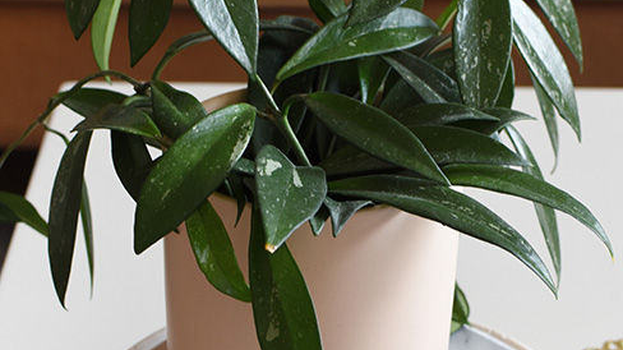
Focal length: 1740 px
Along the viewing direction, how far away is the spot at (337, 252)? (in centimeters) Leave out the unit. 92.4
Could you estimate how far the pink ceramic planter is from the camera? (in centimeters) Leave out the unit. 94.9
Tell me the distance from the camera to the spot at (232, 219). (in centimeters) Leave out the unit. 91.7
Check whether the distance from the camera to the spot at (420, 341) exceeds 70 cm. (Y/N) Y.
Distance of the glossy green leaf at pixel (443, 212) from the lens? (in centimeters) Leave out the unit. 88.5
